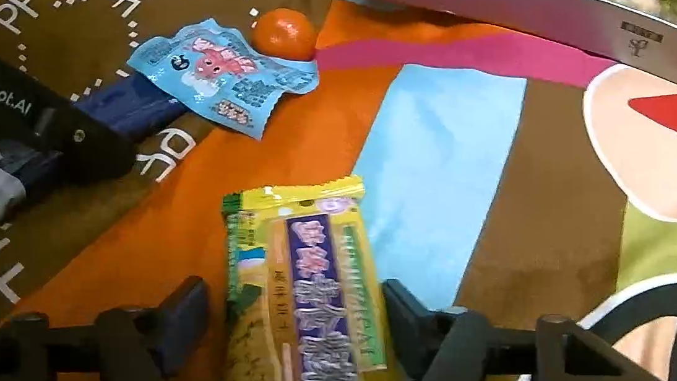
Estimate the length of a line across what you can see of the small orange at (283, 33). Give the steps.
Real size ≈ 3.7 cm
Edge pixels: (254, 28), (316, 39)
Apparent size = sqrt((316 - 254)^2 + (39 - 28)^2) = 63 px
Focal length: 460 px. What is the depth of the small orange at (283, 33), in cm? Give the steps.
Distance from the camera = focal length * real size / apparent size = 460 * 3.7 / 63 = 27.0 cm
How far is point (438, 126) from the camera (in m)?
0.195
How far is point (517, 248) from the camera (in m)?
0.173
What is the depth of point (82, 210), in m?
0.167
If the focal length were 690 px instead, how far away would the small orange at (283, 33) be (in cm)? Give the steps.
Distance from the camera = focal length * real size / apparent size = 690 * 3.7 / 63 = 40.5 cm
